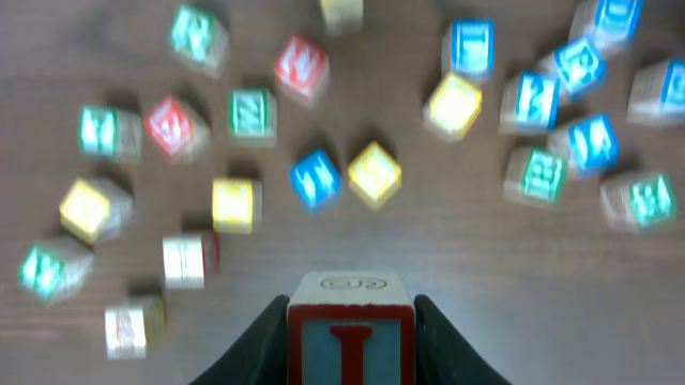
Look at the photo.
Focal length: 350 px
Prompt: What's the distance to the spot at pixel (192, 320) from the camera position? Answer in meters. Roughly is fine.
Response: about 0.30m

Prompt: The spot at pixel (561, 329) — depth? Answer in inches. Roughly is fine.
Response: about 12in

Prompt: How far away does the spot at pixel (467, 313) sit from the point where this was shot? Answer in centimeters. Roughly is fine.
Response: about 29cm

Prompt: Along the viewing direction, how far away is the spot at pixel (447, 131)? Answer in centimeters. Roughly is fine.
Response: about 28cm

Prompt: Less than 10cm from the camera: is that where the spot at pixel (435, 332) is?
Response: yes

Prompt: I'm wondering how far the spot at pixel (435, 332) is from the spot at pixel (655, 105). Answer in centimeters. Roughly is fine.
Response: about 30cm

